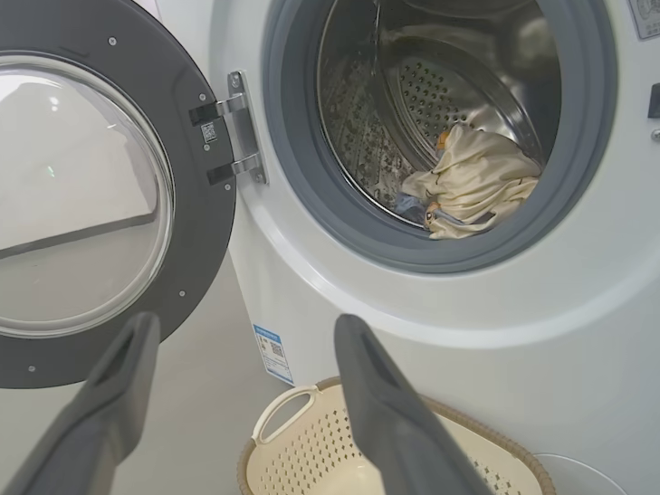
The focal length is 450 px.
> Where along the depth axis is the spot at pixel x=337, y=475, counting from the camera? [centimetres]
Along the camera's viewing axis, the spot at pixel x=337, y=475 is 62.1 centimetres out.
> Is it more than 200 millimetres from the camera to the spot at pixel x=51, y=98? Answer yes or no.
yes
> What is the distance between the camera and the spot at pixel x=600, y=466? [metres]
The spot at pixel x=600, y=466 is at a depth of 0.453 metres.
